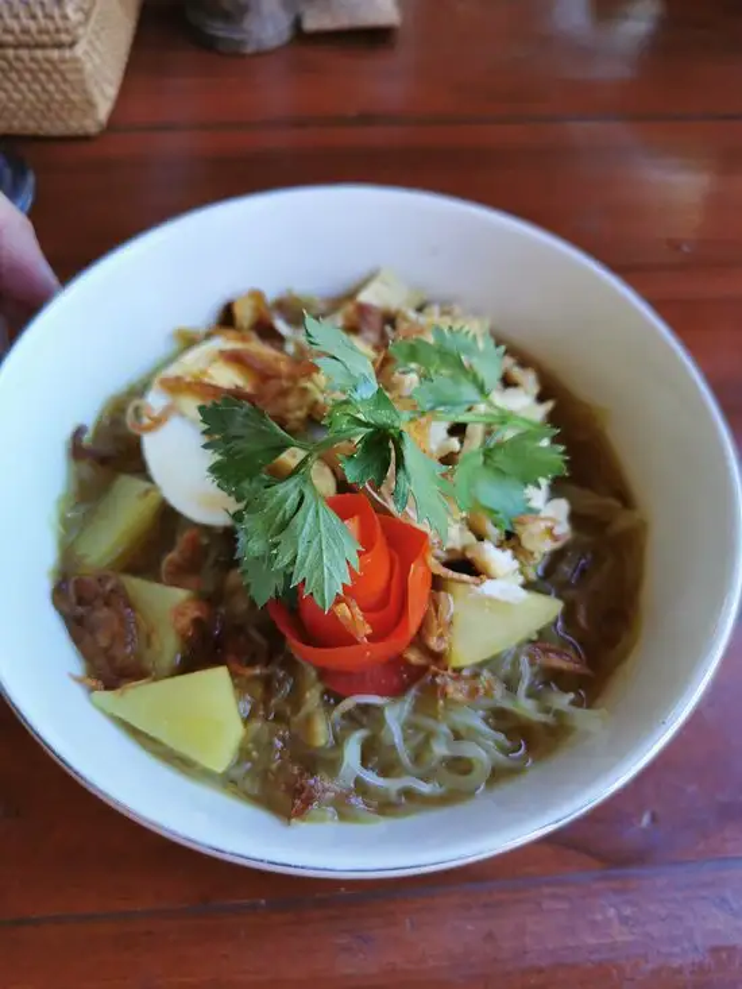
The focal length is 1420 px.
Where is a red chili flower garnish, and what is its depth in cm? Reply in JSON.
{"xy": [366, 605], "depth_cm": 32.7}
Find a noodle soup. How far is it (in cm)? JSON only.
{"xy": [333, 657], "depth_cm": 32.8}
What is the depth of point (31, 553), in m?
0.34
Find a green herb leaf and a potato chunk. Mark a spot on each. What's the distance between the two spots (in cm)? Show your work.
Green herb leaf: pixel (292, 540), depth ≈ 29.3 cm
Potato chunk: pixel (184, 714), depth ≈ 32.0 cm
Difference in the image plane ≈ 4.8 cm
Depth difference = 32.0 − 29.3 = 2.7 cm
Distance = √(difference in the image plane² + depth difference²) = √(4.8² + 2.7²) = 5.5 cm
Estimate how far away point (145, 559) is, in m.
0.36
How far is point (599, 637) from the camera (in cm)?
34.9
